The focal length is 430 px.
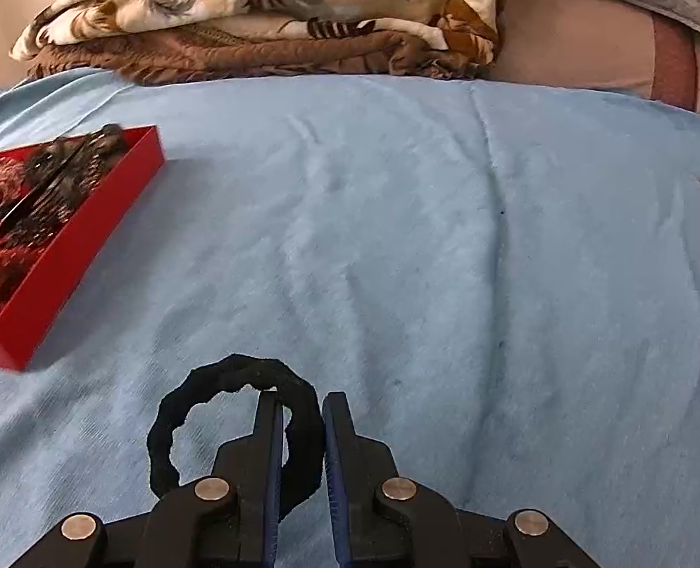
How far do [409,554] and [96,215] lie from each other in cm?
27.8

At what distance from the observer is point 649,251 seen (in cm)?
24.4

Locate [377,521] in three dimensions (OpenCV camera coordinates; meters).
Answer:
(0.006, 0.044, 0.073)

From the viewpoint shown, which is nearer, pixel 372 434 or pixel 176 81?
pixel 372 434

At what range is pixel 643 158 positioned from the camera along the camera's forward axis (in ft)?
1.106

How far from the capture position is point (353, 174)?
1.031 feet

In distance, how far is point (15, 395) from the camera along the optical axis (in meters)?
0.169

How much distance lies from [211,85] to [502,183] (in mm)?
403

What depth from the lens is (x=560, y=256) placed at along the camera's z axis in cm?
24.4

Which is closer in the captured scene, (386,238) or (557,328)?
(557,328)

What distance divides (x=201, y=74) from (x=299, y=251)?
43.4 centimetres

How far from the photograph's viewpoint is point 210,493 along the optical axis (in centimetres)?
7.2

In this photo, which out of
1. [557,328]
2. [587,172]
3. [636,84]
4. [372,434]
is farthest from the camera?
[636,84]

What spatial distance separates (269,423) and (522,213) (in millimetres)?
236

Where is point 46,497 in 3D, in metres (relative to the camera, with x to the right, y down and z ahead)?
(-0.124, 0.091, 0.132)

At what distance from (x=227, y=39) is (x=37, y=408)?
0.521 meters

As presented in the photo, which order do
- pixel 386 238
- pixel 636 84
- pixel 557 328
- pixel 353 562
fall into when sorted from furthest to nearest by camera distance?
pixel 636 84
pixel 386 238
pixel 557 328
pixel 353 562

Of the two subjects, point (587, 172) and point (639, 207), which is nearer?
point (639, 207)

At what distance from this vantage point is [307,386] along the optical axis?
0.116 m

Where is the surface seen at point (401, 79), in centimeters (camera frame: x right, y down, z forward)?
(6.8, -24.9, 48.5)

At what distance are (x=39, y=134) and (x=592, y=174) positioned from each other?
0.647 m

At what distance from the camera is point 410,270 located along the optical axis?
0.778 feet

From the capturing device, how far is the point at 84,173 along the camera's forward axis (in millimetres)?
253
